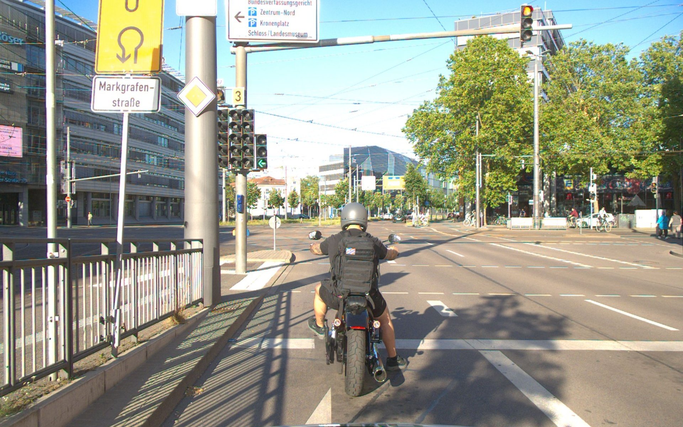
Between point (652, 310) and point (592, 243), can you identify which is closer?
point (652, 310)

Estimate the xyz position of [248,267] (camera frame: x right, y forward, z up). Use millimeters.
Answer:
(-2413, 14019, -1342)

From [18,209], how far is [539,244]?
224 ft

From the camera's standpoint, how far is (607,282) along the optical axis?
13.3 metres

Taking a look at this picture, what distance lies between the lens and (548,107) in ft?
208

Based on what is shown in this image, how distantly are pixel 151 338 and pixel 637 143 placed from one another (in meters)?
62.4

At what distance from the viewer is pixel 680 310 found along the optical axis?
9.44 metres

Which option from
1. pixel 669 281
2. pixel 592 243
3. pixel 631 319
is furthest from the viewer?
pixel 592 243

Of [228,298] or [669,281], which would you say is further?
[669,281]

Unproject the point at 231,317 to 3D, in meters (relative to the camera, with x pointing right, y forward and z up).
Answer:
(-1.56, 7.70, -1.38)

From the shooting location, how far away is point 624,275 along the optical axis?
1490 centimetres

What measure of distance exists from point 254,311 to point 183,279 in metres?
1.84

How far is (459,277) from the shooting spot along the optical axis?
45.4 feet

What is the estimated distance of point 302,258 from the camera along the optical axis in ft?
60.2

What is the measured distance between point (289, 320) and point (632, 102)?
205 feet

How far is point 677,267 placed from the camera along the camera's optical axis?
17.1 metres

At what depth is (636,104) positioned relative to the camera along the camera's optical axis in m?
61.4

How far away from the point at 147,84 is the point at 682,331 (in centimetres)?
724

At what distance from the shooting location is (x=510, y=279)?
1361 centimetres

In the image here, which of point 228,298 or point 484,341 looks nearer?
point 484,341

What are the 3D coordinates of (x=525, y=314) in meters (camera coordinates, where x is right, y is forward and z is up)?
(2.76, 8.92, -1.55)

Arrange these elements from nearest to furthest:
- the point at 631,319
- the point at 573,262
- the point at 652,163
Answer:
the point at 631,319 → the point at 573,262 → the point at 652,163

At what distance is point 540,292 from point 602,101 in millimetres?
56313
